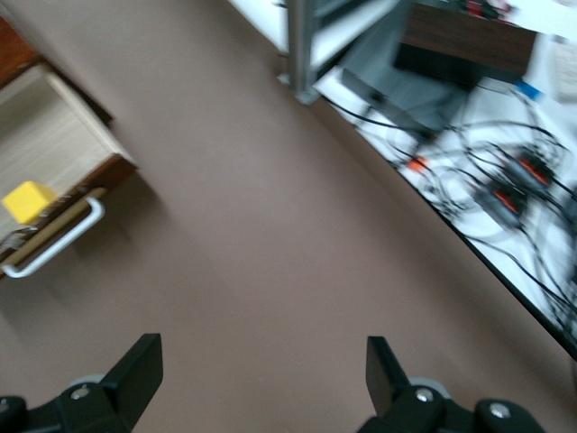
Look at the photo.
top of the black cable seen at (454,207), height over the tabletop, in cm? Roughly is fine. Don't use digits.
four centimetres
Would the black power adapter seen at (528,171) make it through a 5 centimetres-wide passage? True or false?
false
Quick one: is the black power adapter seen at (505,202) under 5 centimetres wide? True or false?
false
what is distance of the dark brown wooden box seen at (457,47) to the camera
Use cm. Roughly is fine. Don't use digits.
fifty-six centimetres
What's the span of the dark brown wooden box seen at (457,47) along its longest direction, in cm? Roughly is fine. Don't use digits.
twenty centimetres
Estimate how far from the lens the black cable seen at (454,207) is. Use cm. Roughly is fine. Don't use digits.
sixty-three centimetres
